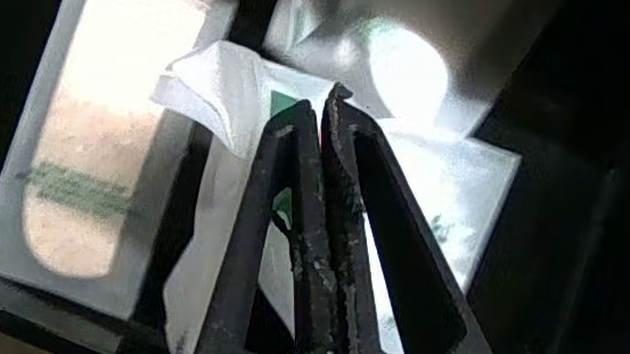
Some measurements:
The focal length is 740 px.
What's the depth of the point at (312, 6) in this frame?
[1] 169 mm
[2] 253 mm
[1] 169 mm
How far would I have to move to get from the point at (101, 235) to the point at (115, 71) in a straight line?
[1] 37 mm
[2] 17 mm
[1] 37 mm
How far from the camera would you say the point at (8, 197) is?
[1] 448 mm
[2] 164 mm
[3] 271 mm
[2] 164 mm
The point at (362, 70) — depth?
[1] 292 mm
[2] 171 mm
[2] 171 mm
